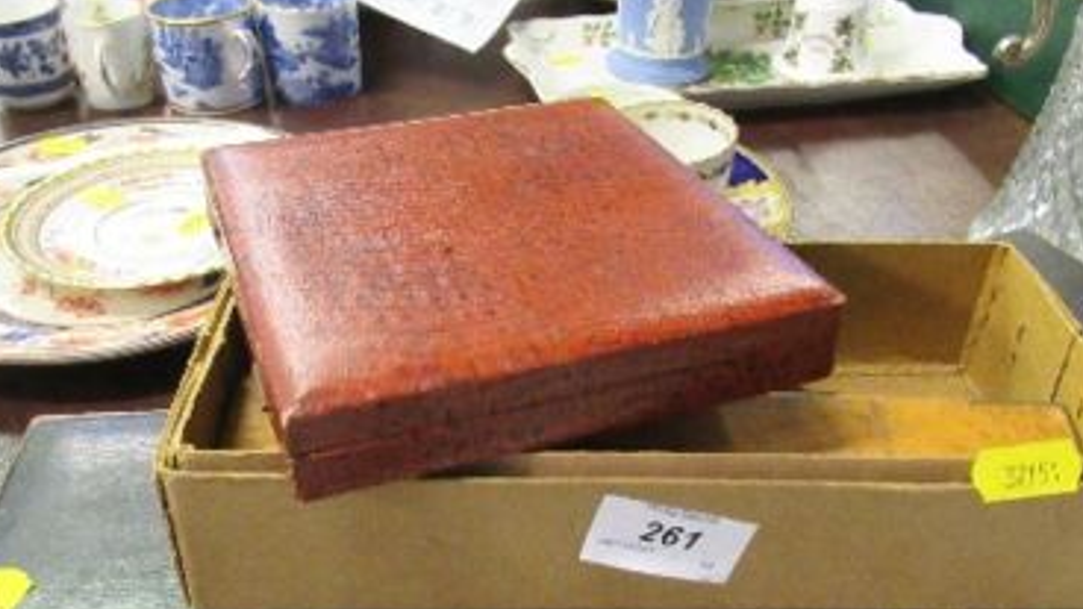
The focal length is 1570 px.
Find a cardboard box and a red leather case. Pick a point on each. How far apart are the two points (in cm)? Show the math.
Cardboard box: pixel (731, 475), depth: about 41.3 cm
Red leather case: pixel (498, 289), depth: about 42.1 cm
Difference in the image plane: about 7.9 cm
Depth difference = 42.1 - 41.3 = 0.8 cm
Total distance = sqrt(difference in the image plane^2 + depth difference^2) = sqrt(7.9^2 + 0.8^2) = 7.9 cm
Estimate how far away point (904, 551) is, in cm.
42.6
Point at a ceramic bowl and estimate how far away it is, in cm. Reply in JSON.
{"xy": [690, 133], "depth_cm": 62.4}
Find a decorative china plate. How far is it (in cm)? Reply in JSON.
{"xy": [751, 54], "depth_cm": 79.7}
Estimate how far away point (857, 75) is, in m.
0.773
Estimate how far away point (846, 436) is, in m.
0.439
